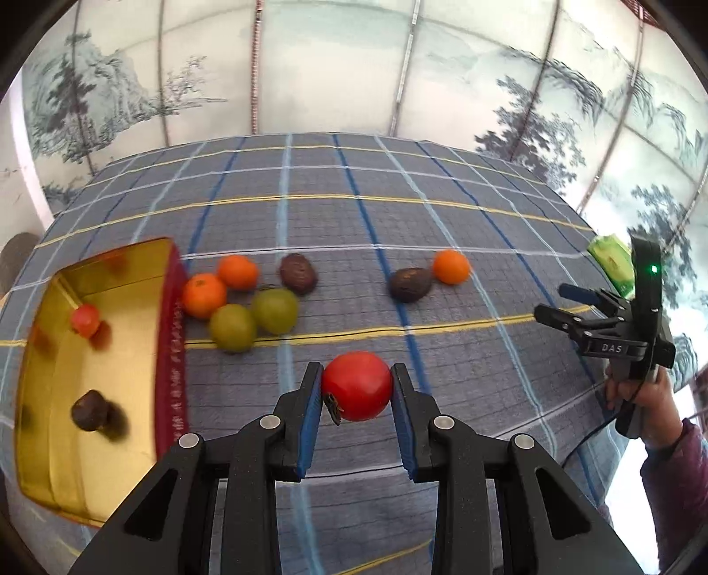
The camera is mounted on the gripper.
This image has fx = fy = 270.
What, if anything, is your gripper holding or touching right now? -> A shiny red tomato
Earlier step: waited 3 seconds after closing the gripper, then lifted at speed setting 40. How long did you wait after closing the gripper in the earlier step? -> You waited 3 seconds after closing the gripper.
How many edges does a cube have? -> Twelve edges
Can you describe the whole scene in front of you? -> You are over a table covered with a dark checked cloth, with several round fruits spread across it and an open box on the left that has a couple of items inside. Your gripper is at the front, and a person's hand on the right holds a black handheld device. Behind the table are pale panels painted with trees and mountains.
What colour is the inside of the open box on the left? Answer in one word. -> Gold
Need depth of the spot at 499,361 from the camera. Round it. -> Roughly 22 centimetres
Determine whether the gold-lined red tin box at pixel 171,354 is positioned farther from the camera than the orange at pixel 450,266. (yes/no) -> No
